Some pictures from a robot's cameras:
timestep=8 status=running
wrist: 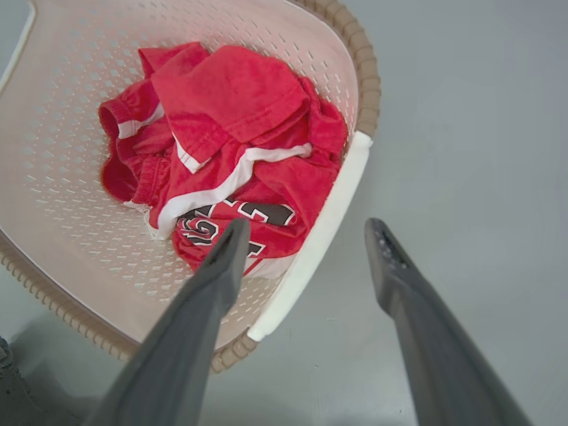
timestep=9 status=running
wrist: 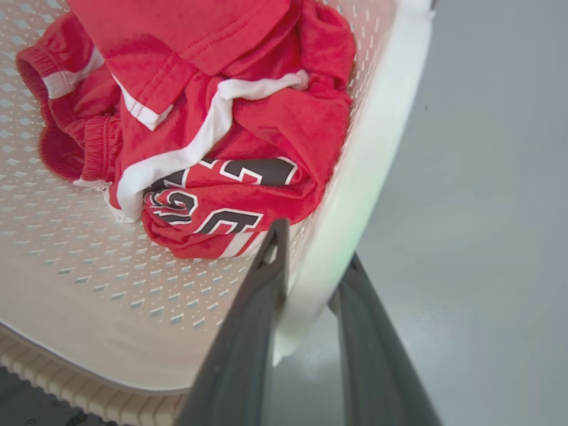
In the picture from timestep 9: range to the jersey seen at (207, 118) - 177 millimetres
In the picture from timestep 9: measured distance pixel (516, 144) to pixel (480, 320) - 173 millimetres
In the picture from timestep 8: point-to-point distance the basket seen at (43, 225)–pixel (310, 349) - 269 millimetres
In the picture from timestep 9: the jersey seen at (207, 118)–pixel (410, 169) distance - 199 millimetres
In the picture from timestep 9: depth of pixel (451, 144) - 268 millimetres
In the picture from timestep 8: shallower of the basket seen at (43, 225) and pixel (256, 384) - The basket seen at (43, 225)
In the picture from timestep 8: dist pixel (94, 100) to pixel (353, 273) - 327 millimetres
